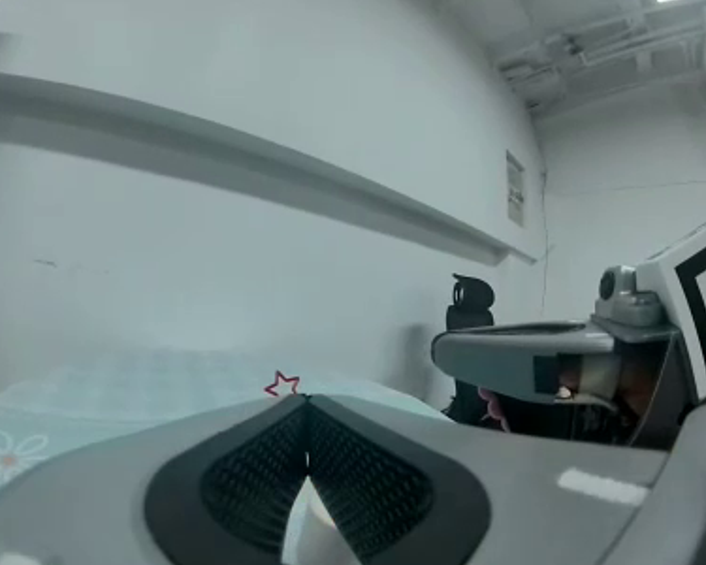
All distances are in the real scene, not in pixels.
The point at (x=507, y=89) is how far from the point at (x=140, y=142)? Around 2.92 m
Answer this for the image: the point at (x=497, y=176) closer to the camera than the point at (x=386, y=307)? True or false? False
For the log: distance between the point at (x=386, y=307) and the point at (x=264, y=338)? Around 0.65 m
In three-dimensional space, how far apart are the point at (x=497, y=176) and the point at (x=117, y=68)? Around 2.22 m
The point at (x=494, y=31) vs the point at (x=507, y=89), which is nearer the lens? The point at (x=494, y=31)
what is distance of the point at (x=264, y=338) to the camera Around 1.03 m
